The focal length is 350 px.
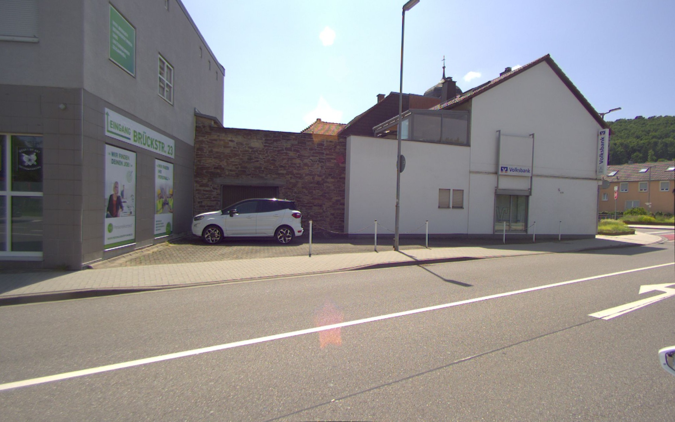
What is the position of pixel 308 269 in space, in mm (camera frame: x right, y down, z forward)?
(-735, 1254, 8038)

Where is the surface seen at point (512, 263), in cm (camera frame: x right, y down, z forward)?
(482, 136, 971)

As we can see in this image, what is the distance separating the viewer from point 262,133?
49.6 ft

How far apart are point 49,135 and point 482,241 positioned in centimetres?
1529

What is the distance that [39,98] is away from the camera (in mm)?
7129

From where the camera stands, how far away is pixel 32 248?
24.2 feet

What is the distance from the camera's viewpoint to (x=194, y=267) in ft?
26.0

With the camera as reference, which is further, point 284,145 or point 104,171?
point 284,145

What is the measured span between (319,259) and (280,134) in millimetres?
8005

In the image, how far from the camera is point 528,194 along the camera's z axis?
744 inches

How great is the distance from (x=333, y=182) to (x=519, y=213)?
10.8 m

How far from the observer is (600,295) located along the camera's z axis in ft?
20.7

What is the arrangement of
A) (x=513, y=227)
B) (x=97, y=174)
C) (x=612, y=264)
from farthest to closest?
(x=513, y=227)
(x=612, y=264)
(x=97, y=174)

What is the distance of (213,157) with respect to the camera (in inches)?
578

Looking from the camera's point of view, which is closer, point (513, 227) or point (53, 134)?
point (53, 134)

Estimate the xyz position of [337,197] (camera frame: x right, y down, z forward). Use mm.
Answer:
(-106, -745, 16245)

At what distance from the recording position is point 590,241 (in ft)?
56.0

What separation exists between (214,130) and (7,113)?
7.82m

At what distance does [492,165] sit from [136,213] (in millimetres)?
16298

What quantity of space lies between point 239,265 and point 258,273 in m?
0.91

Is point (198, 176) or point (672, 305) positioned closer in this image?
point (672, 305)

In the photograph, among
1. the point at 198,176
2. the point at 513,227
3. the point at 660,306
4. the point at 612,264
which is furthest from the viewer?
the point at 513,227

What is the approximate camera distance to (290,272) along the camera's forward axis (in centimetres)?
773
